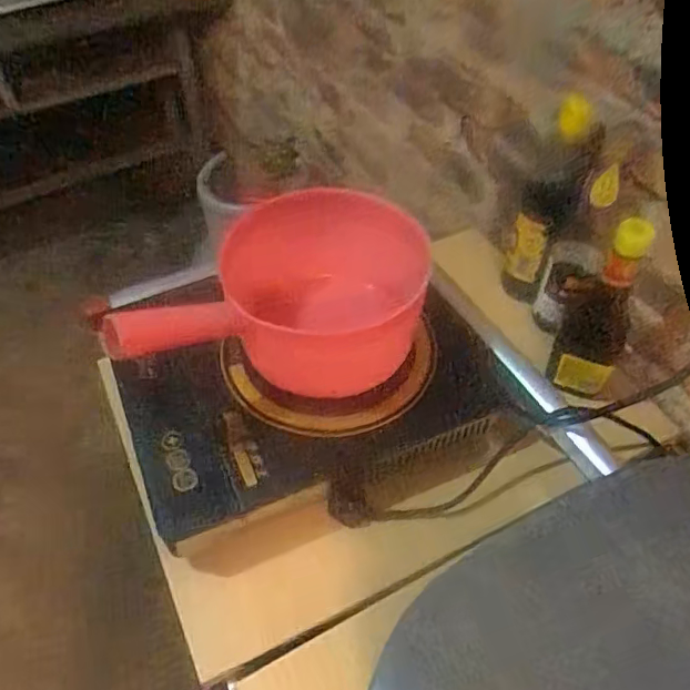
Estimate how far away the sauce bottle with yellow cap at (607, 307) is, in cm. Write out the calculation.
Opposite edges: (632, 216), (583, 396)
Actual size ≈ 18.8 cm
Apparent size = √((632 − 583)² + (396 − 216)²) = 187 px
Focal length ≈ 620 px
Distance = focal length × actual size / apparent size = 620 × 18.8 / 187 = 62.3 cm
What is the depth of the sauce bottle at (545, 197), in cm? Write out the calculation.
Opposite edges: (591, 107), (505, 290)
Actual size ≈ 22.9 cm
Apparent size = √((591 − 505)² + (290 − 107)²) = 202 px
Distance = focal length × actual size / apparent size = 620 × 22.9 / 202 = 70.3 cm
